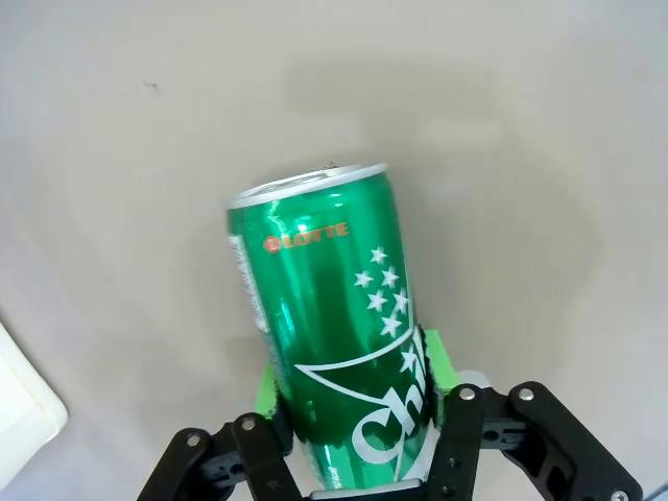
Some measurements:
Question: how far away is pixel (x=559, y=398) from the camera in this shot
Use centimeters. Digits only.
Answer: 15.8

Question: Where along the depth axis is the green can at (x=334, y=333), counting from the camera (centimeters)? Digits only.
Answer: 10.0

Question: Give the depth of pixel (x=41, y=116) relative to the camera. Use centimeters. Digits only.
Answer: 13.9

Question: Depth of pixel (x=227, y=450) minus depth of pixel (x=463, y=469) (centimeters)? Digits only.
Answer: 2.2

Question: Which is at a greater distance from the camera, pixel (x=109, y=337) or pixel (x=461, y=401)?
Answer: pixel (x=109, y=337)

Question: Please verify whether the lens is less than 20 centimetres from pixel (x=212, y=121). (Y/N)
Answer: Y

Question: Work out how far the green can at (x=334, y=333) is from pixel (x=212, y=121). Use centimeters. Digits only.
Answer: 9.4

